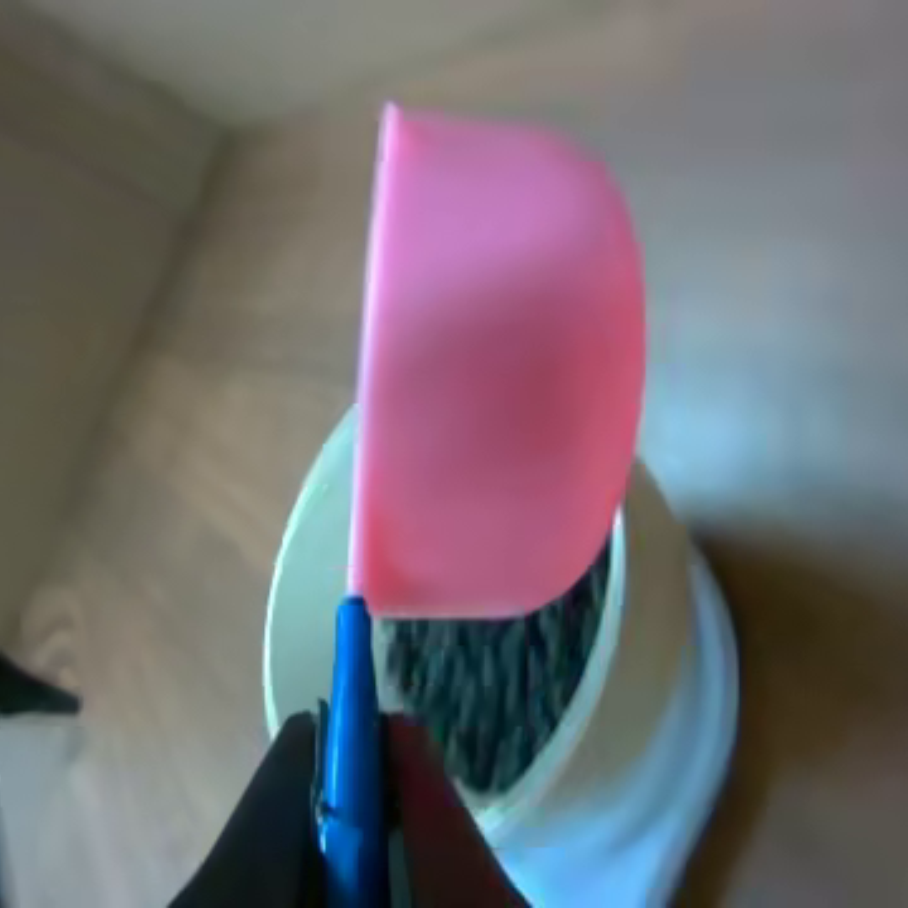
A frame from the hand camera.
how far do the fingers have to go forward to get to the pink scoop Answer: Roughly 2.1 centimeters.
For the fingers to point straight at the pink scoop, how much horizontal and vertical travel is needed? Answer: Right: 1.7 centimeters; up: 3.9 centimeters.
